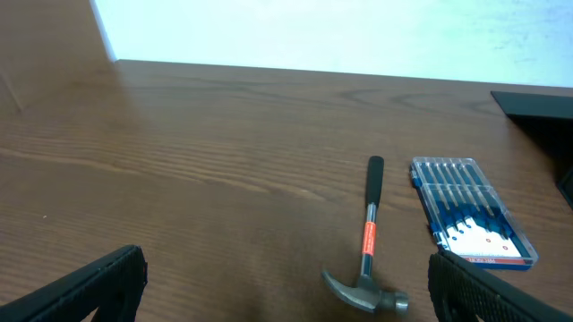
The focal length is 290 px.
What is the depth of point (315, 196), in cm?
31.1
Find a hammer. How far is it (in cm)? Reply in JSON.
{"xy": [364, 296], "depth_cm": 21.1}
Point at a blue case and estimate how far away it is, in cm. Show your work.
Position in the image: (476, 231)
Edge pixels: (426, 157), (500, 268)
Size in pixels = √((500 − 426)² + (268 − 157)²) = 133 px
Physical size ≈ 13.1 cm
Depth = focal length × physical size / size in pixels = 290 × 13.1 / 133 = 28.6 cm
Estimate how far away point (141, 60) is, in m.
0.678
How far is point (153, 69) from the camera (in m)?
0.628
